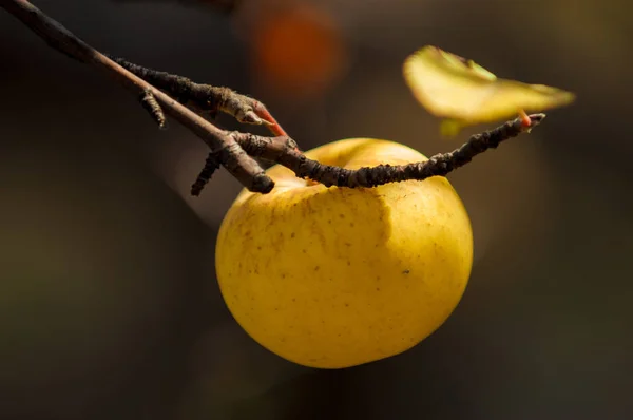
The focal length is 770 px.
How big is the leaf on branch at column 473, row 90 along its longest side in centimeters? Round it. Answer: 5 centimeters
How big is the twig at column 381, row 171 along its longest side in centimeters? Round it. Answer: 7 centimeters
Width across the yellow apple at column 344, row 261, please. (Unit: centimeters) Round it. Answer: 7 centimeters
